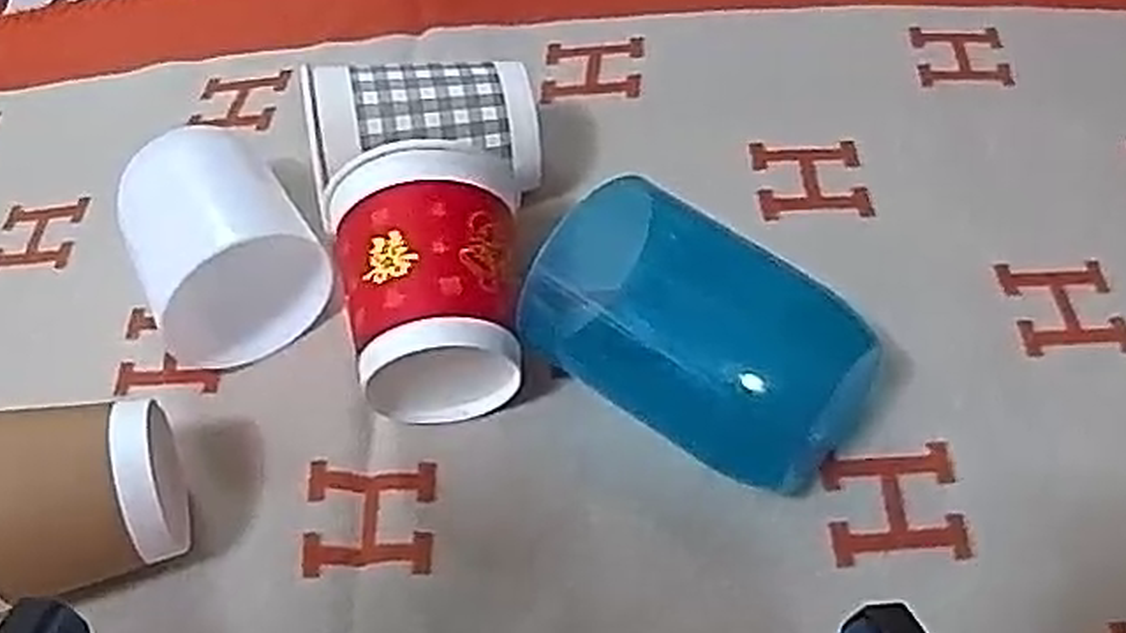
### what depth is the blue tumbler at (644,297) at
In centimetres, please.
~34.6 cm

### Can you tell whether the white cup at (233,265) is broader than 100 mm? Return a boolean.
false

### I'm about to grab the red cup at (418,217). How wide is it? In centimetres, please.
~6.0 cm

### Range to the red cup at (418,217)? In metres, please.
~0.374 m

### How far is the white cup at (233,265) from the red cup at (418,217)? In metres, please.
~0.074 m

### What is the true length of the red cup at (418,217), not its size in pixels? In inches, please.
~4.0 in

